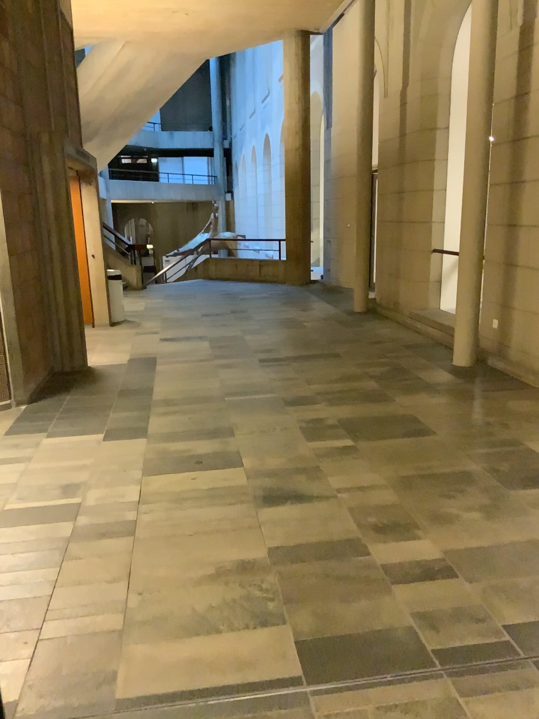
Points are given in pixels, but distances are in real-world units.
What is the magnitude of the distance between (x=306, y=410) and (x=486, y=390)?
1.54 meters

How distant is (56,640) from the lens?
2.13 meters

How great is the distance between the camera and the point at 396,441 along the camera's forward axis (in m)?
3.92

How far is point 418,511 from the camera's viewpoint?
2.99 m

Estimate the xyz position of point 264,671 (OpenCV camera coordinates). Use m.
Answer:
(-0.01, 1.06, 1.97)

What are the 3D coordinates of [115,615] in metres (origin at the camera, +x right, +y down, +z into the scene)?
(-0.58, 1.00, 2.26)

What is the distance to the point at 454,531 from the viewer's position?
2803 millimetres

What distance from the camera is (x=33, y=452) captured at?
12.6ft

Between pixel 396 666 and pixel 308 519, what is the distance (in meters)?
1.01

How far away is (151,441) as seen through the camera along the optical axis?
4.01 meters

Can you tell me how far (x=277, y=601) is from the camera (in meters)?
2.32

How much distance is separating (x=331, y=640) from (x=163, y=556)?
880 mm

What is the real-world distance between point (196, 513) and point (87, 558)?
0.59m

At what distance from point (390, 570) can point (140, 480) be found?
5.09 ft

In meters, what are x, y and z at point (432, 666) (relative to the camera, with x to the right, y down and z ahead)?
(0.54, 1.04, 1.97)

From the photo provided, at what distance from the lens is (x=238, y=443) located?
3.94 m

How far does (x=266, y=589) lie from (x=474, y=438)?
2.09 metres

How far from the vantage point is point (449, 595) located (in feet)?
7.65
